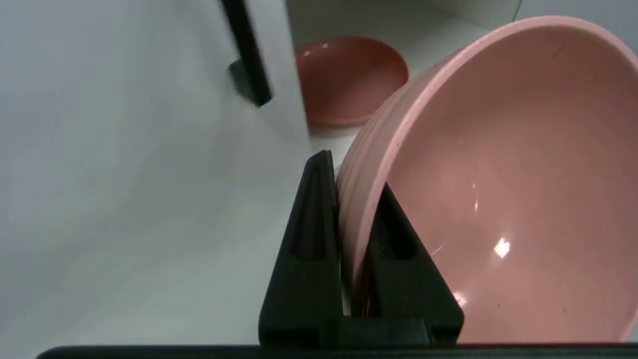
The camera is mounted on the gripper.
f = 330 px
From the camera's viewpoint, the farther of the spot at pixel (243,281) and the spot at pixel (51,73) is the spot at pixel (243,281).
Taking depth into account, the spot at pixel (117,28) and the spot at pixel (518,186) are 20 centimetres apart.
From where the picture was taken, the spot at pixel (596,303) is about 16 centimetres away.
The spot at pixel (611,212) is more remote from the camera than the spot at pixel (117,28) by 3 centimetres.
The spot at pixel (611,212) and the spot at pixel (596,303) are 4 centimetres apart.
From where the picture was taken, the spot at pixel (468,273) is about 18 centimetres away.
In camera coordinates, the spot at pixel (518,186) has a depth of 17 centimetres.
